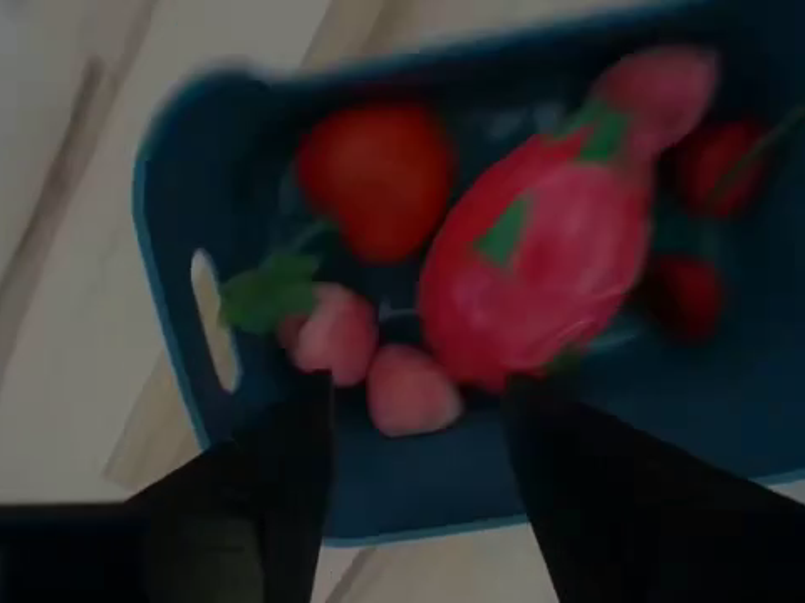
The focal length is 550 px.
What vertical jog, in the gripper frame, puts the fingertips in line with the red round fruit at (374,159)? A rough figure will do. 2 inches up
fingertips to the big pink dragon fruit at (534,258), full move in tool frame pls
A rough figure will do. 1 inch right; 1 inch up; 1 inch forward
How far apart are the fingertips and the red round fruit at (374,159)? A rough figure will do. roughly 2 inches
